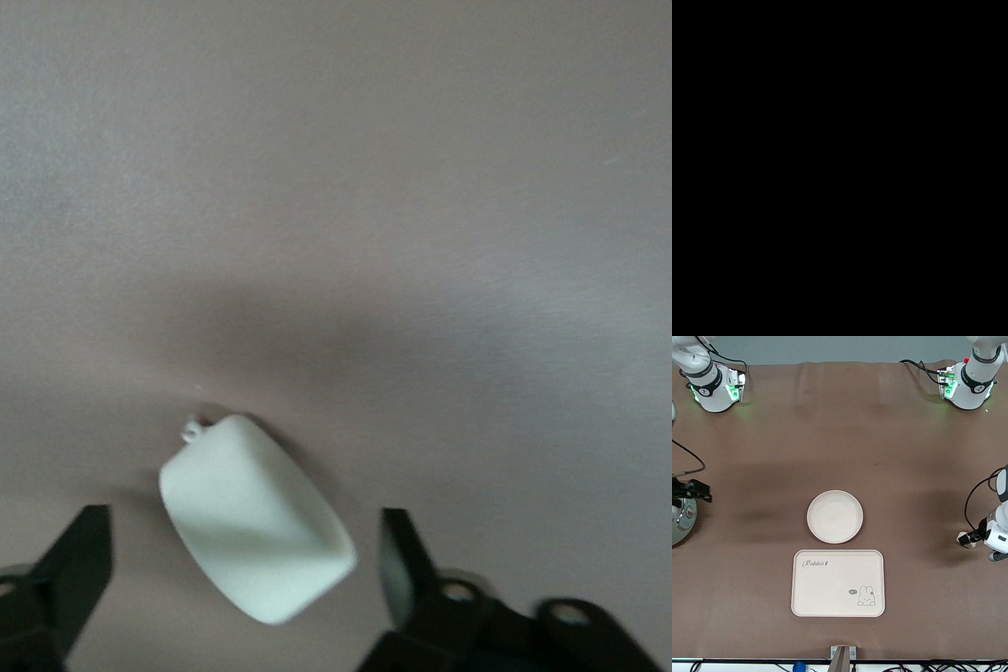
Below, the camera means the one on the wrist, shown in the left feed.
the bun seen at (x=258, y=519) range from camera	157 mm
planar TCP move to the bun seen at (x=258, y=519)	4 mm right, 11 mm up
